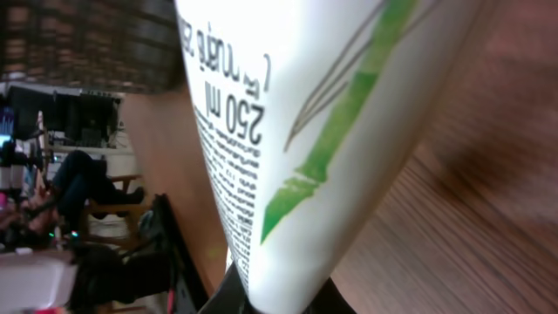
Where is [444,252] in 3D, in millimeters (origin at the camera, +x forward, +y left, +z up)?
(208, -125, -72)

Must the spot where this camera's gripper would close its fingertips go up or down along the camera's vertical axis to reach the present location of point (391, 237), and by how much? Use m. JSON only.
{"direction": "down", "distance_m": 0.034}

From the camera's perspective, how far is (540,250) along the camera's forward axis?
0.17 m

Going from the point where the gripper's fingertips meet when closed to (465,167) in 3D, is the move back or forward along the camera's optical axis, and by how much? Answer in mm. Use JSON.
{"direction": "forward", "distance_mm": 108}

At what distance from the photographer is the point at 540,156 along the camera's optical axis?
17.4cm

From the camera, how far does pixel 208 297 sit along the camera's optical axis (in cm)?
42.6

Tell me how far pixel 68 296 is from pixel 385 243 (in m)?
0.39

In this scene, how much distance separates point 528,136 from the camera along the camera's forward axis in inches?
7.04

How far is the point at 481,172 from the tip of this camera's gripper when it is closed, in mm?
176

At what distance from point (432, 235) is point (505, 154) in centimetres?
7.5

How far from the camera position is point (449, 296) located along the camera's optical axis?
0.671 ft

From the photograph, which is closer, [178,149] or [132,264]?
[132,264]

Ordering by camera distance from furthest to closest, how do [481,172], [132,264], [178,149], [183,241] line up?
[178,149] > [183,241] > [132,264] > [481,172]

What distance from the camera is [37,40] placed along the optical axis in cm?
34.9

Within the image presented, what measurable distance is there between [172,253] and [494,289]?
42.7cm

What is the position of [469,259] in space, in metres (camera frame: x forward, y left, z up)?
(0.197, -0.136, -0.073)

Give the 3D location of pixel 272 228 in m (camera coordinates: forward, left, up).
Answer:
(0.056, 0.001, -0.014)

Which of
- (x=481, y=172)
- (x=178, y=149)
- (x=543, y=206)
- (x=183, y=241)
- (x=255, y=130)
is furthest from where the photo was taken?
(x=178, y=149)

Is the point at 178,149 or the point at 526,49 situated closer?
the point at 526,49

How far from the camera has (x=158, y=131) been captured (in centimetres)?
60.4

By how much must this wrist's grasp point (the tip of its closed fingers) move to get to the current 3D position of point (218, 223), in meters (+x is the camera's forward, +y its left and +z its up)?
(0.327, 0.086, -0.066)

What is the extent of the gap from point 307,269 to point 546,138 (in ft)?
0.65

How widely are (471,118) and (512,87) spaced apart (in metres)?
0.03

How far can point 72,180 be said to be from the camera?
1.83 metres

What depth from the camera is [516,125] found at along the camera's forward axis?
0.601ft

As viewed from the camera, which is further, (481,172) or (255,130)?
(481,172)

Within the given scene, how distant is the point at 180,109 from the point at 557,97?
50.8 centimetres
